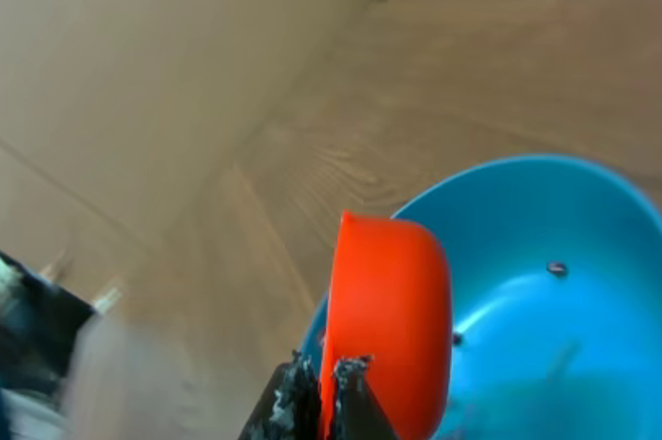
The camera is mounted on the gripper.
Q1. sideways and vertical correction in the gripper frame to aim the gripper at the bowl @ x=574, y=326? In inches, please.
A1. To center the bowl @ x=574, y=326 on the tool axis, the gripper moves 4.1 inches to the right and 3.0 inches down.

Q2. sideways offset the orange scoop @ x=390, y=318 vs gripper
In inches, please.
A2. Roughly 0.5 inches to the right for the orange scoop @ x=390, y=318.

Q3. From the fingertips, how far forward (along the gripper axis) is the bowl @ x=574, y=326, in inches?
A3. 4.6 inches in the pointing direction.

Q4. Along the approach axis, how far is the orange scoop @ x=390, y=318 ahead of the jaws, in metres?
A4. Approximately 0.021 metres.

